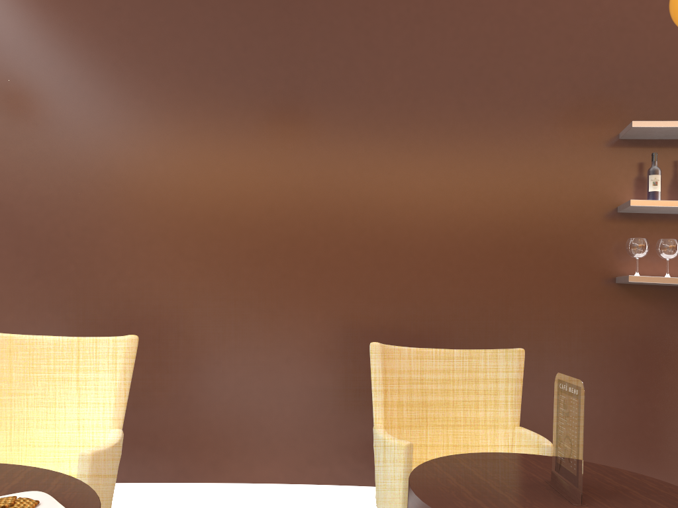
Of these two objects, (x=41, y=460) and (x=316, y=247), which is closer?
(x=41, y=460)

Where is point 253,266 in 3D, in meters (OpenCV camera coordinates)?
(-0.51, 0.07, 3.46)

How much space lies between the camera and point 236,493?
11.4 ft

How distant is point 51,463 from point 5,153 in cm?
182

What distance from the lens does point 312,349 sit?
11.4ft

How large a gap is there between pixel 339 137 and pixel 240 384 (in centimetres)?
158

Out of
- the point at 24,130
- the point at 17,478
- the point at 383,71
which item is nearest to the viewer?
the point at 17,478

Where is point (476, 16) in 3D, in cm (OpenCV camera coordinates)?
(86, -148, 366)

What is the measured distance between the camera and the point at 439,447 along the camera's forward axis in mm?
2714

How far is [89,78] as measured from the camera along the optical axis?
335 cm

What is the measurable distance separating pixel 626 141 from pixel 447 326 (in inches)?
60.7

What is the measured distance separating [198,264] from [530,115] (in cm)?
220

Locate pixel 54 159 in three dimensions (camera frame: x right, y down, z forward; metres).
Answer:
(-1.59, -0.53, 3.29)

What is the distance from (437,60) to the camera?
11.9 ft

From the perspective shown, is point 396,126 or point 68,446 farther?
point 396,126

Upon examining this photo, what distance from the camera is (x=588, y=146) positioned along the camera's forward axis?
11.6 ft

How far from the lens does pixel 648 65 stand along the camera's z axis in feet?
11.6

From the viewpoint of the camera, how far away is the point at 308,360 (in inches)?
137

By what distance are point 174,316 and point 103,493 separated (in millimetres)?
1518

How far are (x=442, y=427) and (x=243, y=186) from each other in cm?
177

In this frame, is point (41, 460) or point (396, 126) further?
point (396, 126)

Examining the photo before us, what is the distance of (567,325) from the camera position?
349cm

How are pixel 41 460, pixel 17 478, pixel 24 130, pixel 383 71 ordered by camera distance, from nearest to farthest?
pixel 17 478 → pixel 41 460 → pixel 24 130 → pixel 383 71
